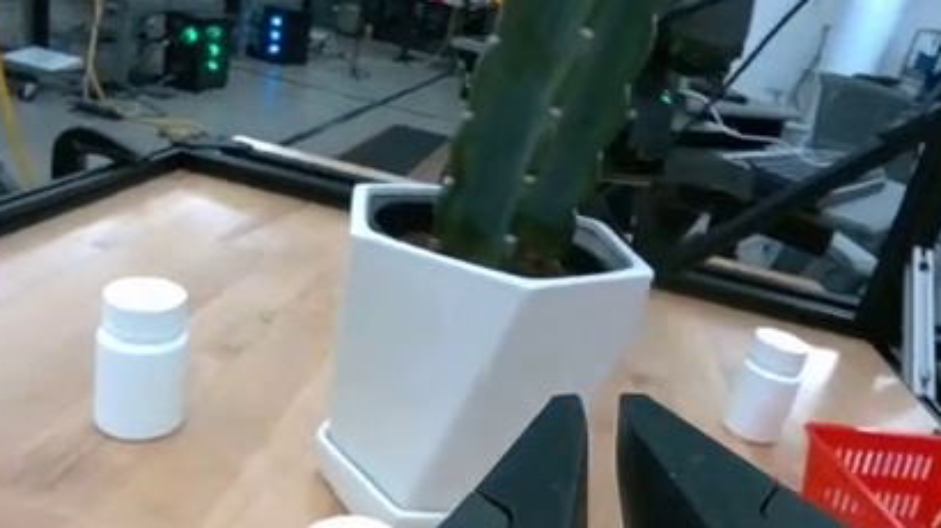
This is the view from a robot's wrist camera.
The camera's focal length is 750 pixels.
If a robot asked for the rightmost of the white-capped bottle at (x=767, y=379) and the round cap at (x=145, y=317) picked the white-capped bottle at (x=767, y=379), did it make a mistake?
Answer:
no
If a function returns true when its first argument is nearer the camera, does `check(the round cap at (x=145, y=317), the white-capped bottle at (x=767, y=379))` return true?
Answer:
yes
If a push sent the round cap at (x=145, y=317) sliding toward the white-capped bottle at (x=767, y=379), which direction would it head from the camera's viewpoint, right or left?
Answer:
right
If the only one of the round cap at (x=145, y=317) and the white-capped bottle at (x=767, y=379) left unmoved is the one nearest the lens, is the white-capped bottle at (x=767, y=379) left unmoved?
Answer:
no
